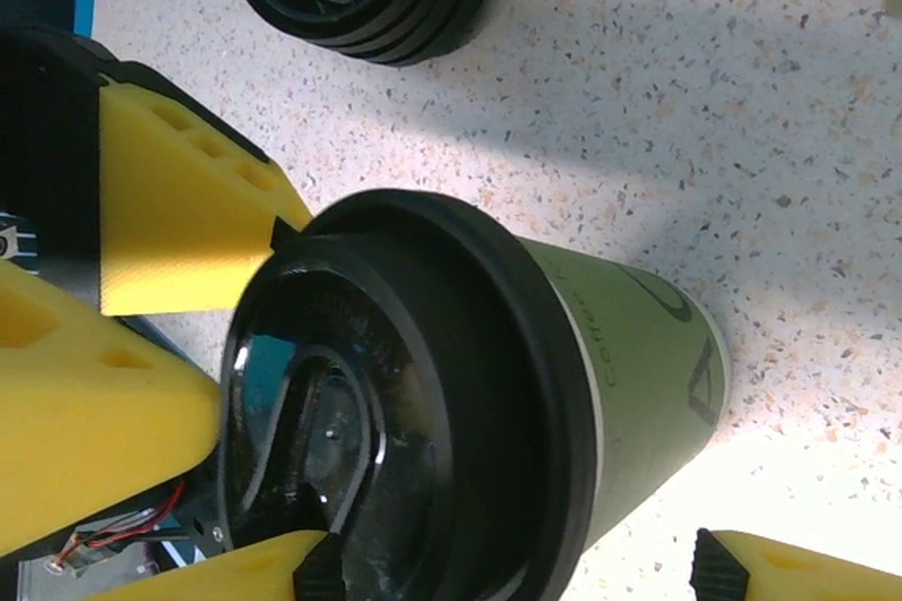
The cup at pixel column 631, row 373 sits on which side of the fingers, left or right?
right
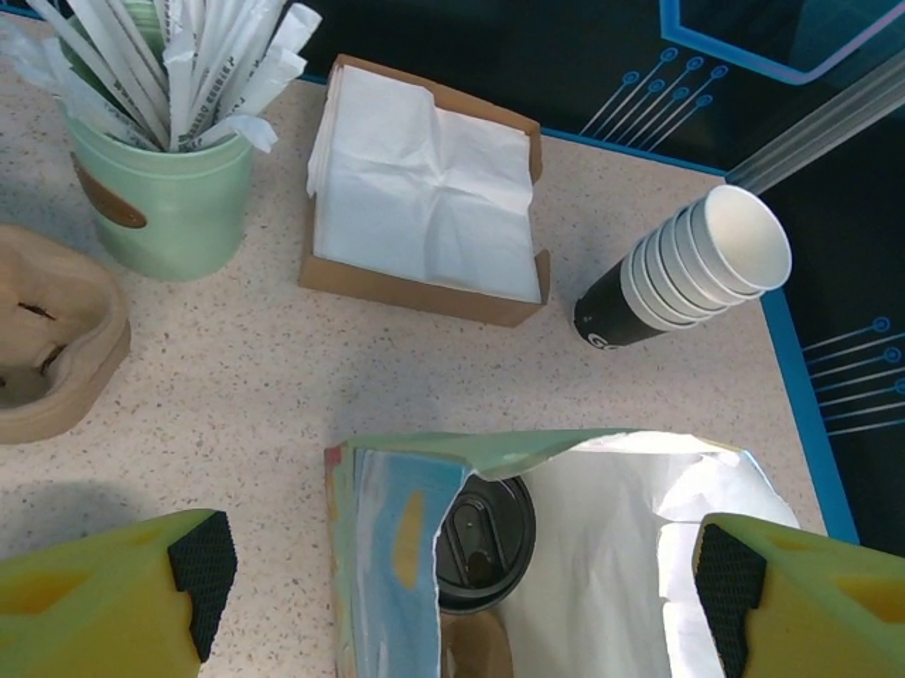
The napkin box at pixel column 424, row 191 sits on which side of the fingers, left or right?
left
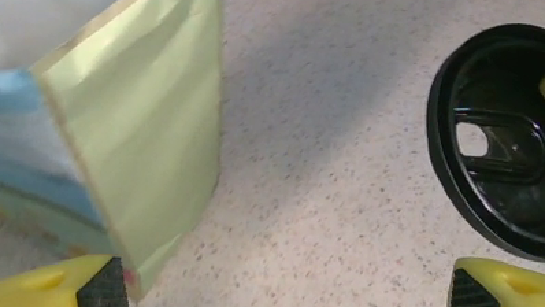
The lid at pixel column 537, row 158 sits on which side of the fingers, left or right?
right
